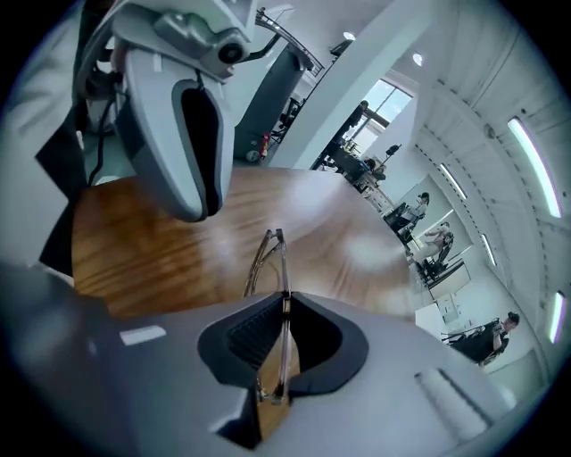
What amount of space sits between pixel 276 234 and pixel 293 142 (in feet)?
3.18

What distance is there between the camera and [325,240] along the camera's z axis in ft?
0.81

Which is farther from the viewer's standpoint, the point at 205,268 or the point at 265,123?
the point at 265,123

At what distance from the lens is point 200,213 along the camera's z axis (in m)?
0.07

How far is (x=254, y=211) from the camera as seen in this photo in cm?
19.5

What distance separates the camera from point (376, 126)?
13.078 ft

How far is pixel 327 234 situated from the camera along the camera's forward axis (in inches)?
10.38

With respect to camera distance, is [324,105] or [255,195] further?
[324,105]

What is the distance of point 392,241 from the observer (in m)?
0.54

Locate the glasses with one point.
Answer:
(267, 253)

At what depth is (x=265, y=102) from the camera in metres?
0.78

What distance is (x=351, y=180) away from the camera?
3.903 feet

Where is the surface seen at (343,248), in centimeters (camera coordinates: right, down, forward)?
(11.6, 4.6, 26.4)

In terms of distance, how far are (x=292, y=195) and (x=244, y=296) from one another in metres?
0.21

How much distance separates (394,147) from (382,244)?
2745 mm

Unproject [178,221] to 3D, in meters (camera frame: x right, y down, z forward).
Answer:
(-0.118, -0.005, 0.124)

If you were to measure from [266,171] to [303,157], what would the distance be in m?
0.79
